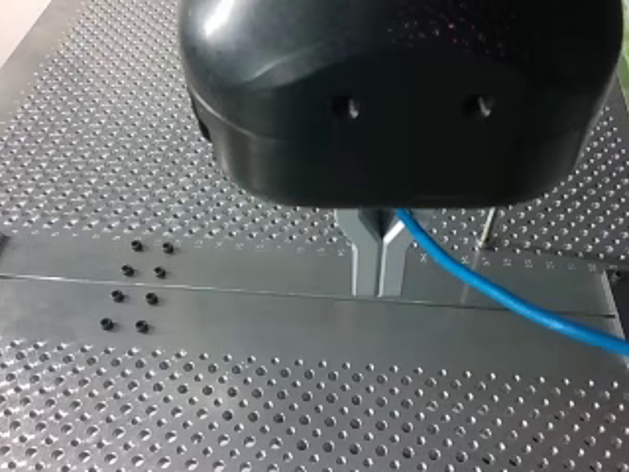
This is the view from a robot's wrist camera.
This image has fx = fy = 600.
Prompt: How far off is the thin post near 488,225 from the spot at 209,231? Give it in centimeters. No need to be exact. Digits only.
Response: 27

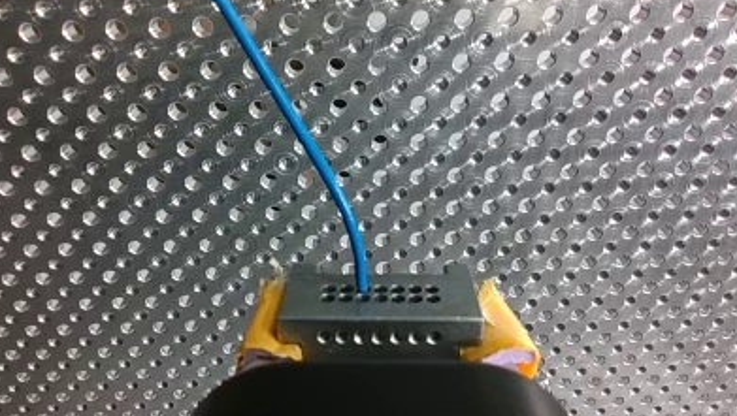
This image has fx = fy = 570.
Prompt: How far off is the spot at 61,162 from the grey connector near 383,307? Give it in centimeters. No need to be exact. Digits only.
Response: 25

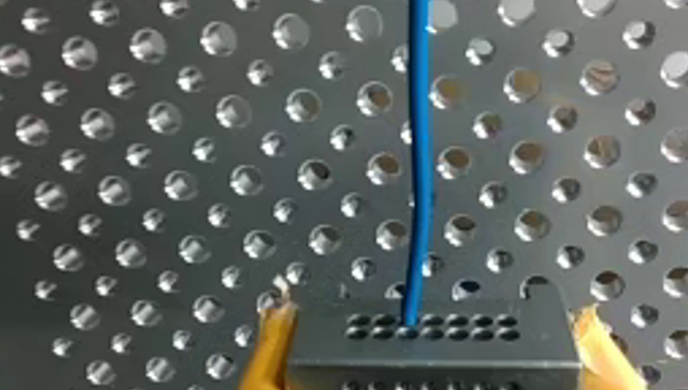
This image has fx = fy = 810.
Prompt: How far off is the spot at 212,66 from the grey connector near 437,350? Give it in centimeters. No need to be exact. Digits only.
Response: 14

